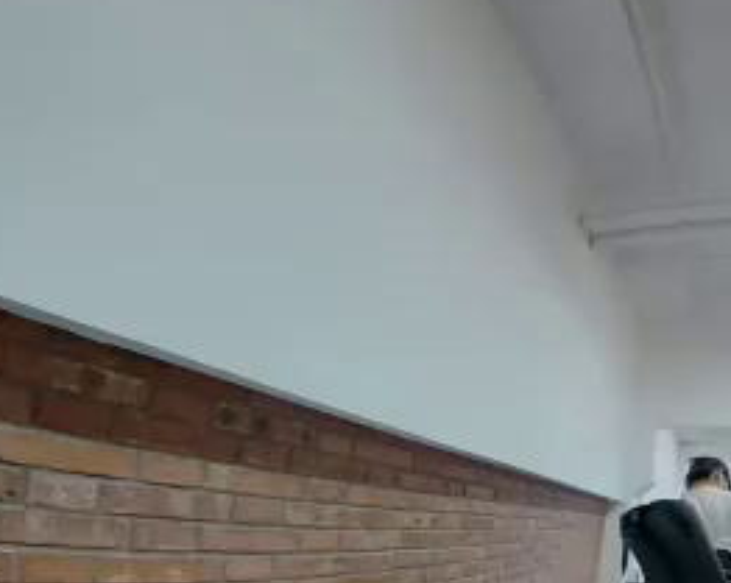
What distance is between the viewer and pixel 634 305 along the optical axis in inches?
122.60

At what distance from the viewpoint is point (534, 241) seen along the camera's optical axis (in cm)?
165.6

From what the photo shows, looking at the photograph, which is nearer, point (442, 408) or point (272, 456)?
point (272, 456)

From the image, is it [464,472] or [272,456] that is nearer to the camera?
[272,456]

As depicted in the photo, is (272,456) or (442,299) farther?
(442,299)

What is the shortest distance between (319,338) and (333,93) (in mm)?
529

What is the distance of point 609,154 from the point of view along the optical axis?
213.8 cm

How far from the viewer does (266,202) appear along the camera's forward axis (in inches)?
31.30

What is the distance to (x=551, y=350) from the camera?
5.474ft

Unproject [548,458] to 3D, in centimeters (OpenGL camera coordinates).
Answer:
(75.2, -66.9, -154.3)

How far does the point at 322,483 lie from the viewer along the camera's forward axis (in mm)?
924

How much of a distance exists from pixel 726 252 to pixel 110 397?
3242 millimetres

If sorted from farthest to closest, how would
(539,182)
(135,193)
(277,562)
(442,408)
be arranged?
1. (539,182)
2. (442,408)
3. (277,562)
4. (135,193)

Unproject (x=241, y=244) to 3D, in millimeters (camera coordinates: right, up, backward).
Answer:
(-204, 82, -746)

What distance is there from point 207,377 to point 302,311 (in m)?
0.218

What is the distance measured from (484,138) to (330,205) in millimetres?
776

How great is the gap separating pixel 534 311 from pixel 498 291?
1.010 feet

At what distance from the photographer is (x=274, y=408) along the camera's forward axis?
885 mm

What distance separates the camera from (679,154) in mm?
1938

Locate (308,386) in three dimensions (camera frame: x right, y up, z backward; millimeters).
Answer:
(-109, -170, -787)

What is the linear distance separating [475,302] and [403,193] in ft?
1.301

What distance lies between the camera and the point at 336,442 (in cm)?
97.8

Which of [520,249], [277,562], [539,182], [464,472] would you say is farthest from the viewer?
[539,182]
